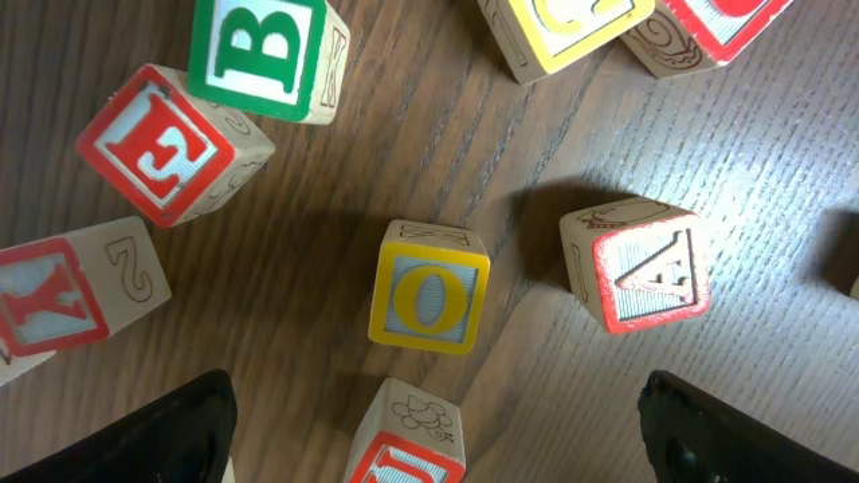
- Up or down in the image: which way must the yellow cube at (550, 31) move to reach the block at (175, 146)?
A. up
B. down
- B. down
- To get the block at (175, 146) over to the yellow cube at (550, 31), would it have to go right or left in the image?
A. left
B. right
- B. right
